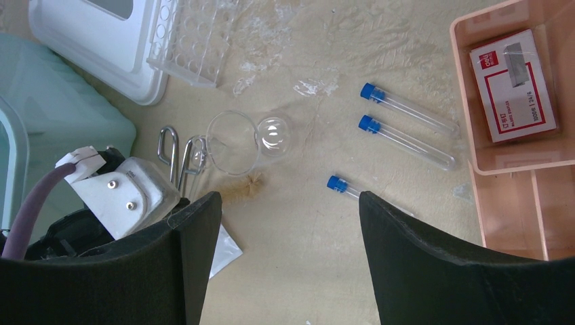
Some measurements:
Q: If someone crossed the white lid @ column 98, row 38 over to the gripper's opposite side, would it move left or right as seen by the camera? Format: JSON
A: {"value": "right"}
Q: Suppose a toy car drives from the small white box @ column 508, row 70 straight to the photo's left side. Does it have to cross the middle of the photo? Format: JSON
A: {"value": "yes"}
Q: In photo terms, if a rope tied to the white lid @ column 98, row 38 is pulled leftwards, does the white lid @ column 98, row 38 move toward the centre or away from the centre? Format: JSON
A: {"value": "away from the centre"}
